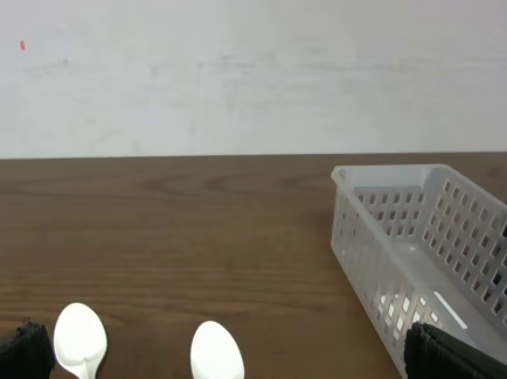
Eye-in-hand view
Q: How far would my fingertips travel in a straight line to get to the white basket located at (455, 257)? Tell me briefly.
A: Something like 35.9 cm.
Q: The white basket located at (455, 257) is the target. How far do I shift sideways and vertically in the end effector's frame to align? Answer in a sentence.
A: You'd move 22.9 cm to the right and 13.3 cm down.
